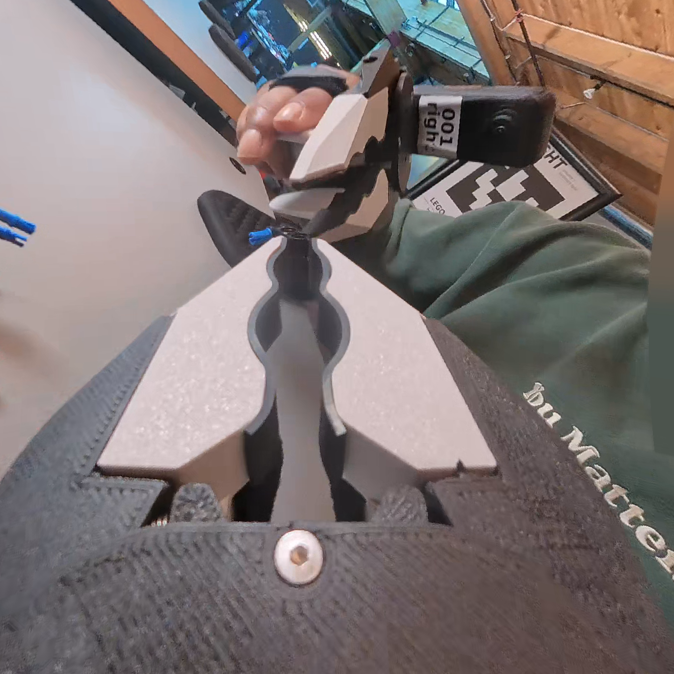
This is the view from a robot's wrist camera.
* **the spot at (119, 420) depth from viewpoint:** 71 millimetres
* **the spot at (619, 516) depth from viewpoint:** 272 millimetres
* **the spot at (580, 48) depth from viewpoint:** 4031 millimetres
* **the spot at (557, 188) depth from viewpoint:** 748 millimetres
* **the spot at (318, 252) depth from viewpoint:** 120 millimetres
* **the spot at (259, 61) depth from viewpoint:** 4275 millimetres
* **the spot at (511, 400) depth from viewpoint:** 82 millimetres
